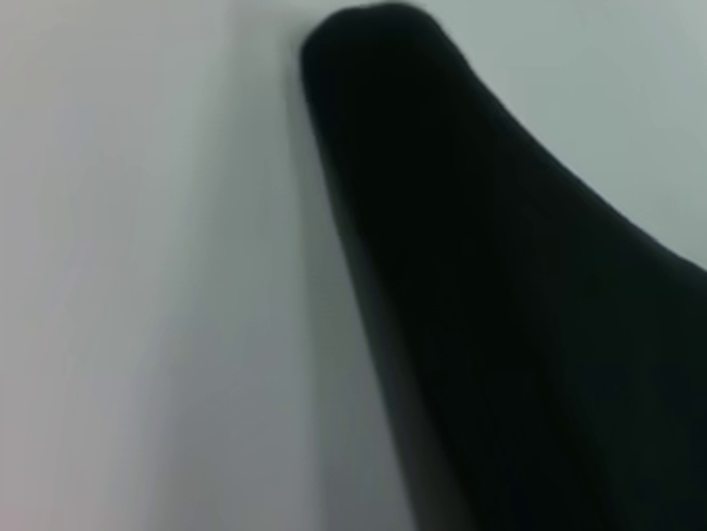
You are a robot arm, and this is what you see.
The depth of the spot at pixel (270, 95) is 0.265 m.
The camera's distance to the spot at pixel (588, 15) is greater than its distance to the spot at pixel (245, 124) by 0.147 m.
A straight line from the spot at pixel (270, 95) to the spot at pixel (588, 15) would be 0.171 m long.
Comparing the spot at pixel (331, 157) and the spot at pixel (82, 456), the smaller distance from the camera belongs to the spot at pixel (82, 456).
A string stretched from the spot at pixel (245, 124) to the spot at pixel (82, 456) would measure 0.086 m.
